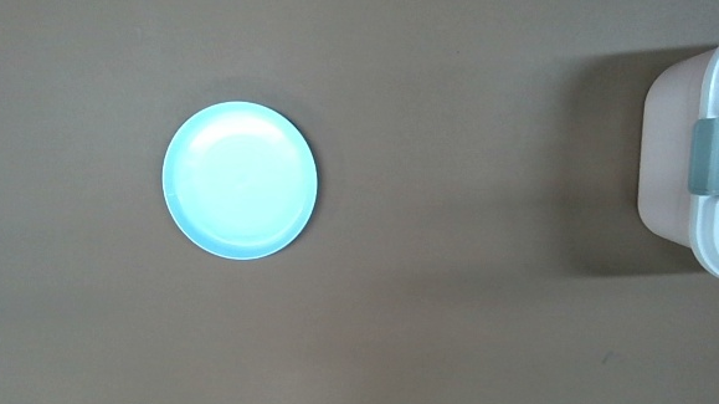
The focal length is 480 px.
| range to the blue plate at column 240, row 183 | 0.578 m |
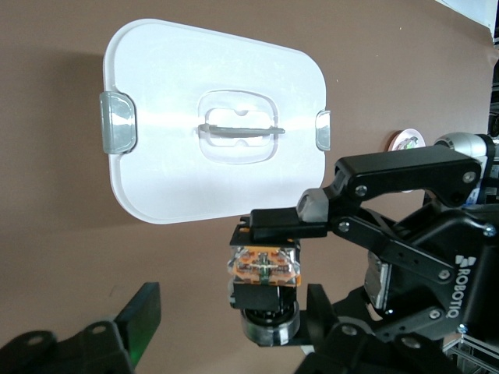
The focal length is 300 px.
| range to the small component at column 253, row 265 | 0.149 m |
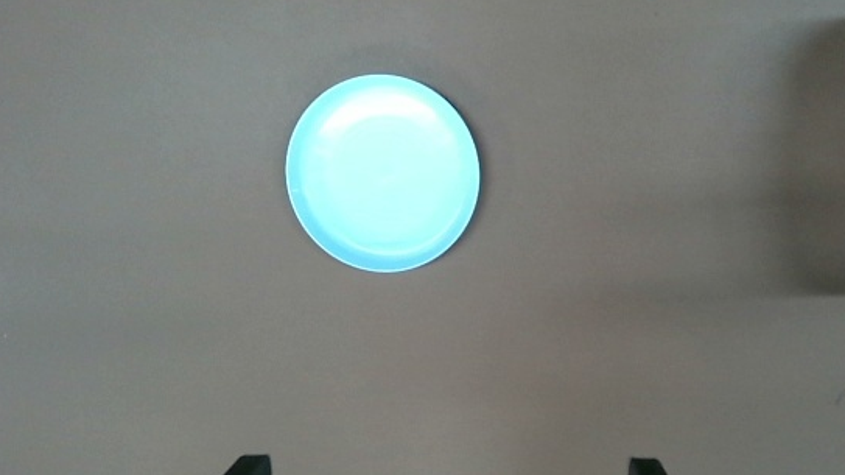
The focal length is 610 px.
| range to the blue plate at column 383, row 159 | 0.575 m |
